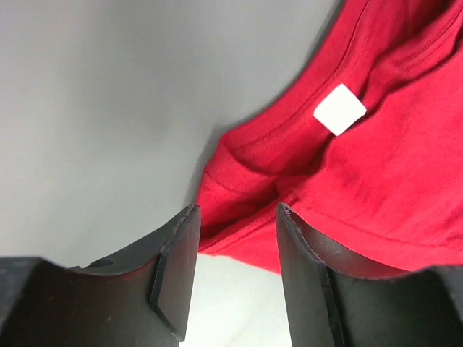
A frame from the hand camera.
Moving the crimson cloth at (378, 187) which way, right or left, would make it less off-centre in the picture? left
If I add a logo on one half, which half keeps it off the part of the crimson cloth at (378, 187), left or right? left
